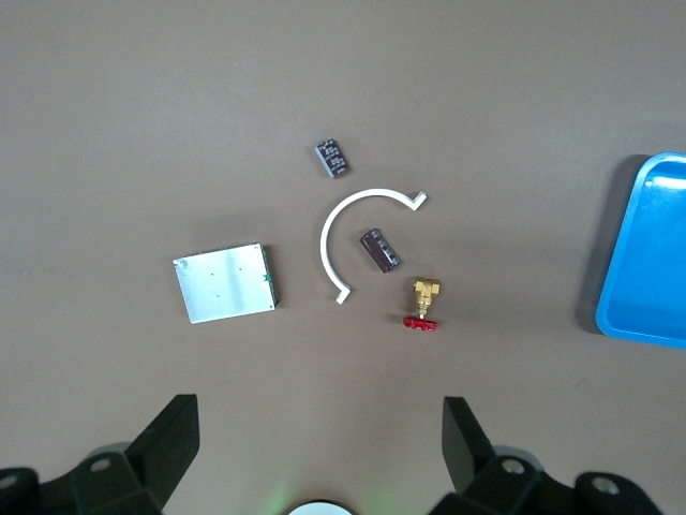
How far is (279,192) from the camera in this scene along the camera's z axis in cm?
60.5

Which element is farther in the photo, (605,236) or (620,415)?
(620,415)

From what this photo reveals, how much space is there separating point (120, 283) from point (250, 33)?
1.365 ft

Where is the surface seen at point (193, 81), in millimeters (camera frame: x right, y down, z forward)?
(-214, -253, 577)

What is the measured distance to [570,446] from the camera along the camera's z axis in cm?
66.9

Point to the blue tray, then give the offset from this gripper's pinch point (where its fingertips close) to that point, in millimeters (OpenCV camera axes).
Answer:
[649, 249], offset (450, -81, 434)

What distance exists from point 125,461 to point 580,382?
0.697 meters

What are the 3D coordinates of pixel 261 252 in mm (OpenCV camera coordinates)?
(-120, -13, 587)

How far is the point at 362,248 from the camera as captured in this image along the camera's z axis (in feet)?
2.024

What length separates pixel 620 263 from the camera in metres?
0.574

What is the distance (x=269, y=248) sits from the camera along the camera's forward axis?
0.622 meters

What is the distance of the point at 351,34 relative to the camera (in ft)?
1.828

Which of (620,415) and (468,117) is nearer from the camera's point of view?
(468,117)

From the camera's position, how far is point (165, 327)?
0.653 meters

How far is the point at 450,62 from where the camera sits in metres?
0.560

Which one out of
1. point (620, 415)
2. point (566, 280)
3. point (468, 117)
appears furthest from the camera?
point (620, 415)

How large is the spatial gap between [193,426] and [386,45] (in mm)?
550

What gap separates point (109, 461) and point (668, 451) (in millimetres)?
842
